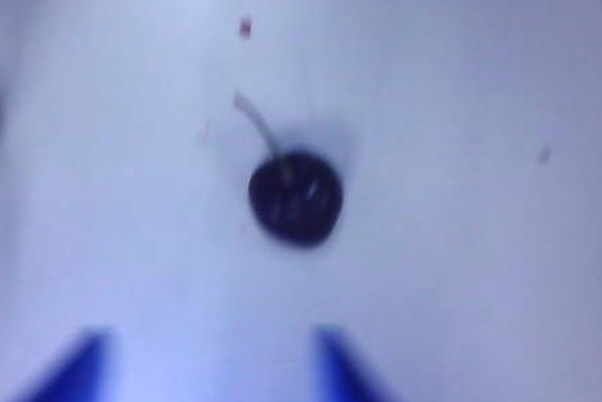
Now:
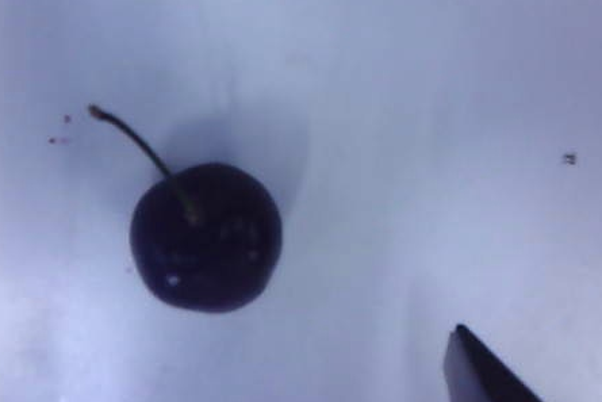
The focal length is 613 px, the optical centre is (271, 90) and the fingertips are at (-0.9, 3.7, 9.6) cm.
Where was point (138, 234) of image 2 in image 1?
[254, 189]
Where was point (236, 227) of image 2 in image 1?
[314, 186]
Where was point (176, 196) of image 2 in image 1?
[279, 166]
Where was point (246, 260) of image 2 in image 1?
[320, 207]
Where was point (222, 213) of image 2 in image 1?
[306, 174]
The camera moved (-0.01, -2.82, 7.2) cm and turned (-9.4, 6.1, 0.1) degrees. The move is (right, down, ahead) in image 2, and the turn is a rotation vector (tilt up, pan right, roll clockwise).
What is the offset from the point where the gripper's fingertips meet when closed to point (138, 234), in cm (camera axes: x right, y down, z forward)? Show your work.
Same point in image 1: (254, 189)
Lens distortion: small
With the camera's turn undone = (254, 189) rotated by (9.4, -6.1, -0.1) degrees = (189, 88)
Shift in y = 88 - 234 = -146 px
Pixels from centre = 88 - 90 = -2 px
Depth = (focal length × move down - pixels from centre × move ahead) / shift = (613 × (-2.82) - (-2) × 7.2) / (-146) = (-1728.66 - (-14.4)) / (-146) = -1714.26 / (-146) = 11.7 cm
Right of the camera = (x - centre x) × depth / focal length = (138 - 271) × 11.7 / 613 = -2.5 cm
Down from the camera = (y - centre y) × depth / focal length = (234 - 90) × 11.7 / 613 = 2.7 cm
From the fingertips = (right, down, depth) - fingertips = (-2.5, 2.7, 11.7) - (-0.9, 3.7, 9.6) = (-1.6, -1.0, 2.1) cm
If I closed now, would that point be between the fingertips? no
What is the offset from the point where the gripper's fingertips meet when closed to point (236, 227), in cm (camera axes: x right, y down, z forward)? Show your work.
Same point in image 1: (314, 186)
Lens distortion: small
With the camera's turn undone = (314, 186) rotated by (9.4, -6.1, -0.1) degrees = (248, 84)
Shift in y = 84 - 227 = -143 px
Pixels from centre = 84 - 90 = -6 px
Depth = (focal length × move down - pixels from centre × move ahead) / shift = (613 × (-2.82) - (-6) × 7.2) / (-143) = (-1728.66 - (-43.2)) / (-143) = -1685.46 / (-143) = 11.8 cm
Right of the camera = (x - centre x) × depth / focal length = (236 - 271) × 11.8 / 613 = -0.7 cm
Down from the camera = (y - centre y) × depth / focal length = (227 - 90) × 11.8 / 613 = 2.6 cm
From the fingertips = (right, down, depth) - fingertips = (-0.7, 2.6, 11.8) - (-0.9, 3.7, 9.6) = (0.2, -1.1, 2.2) cm
If I closed now, would that point be between the fingertips? no
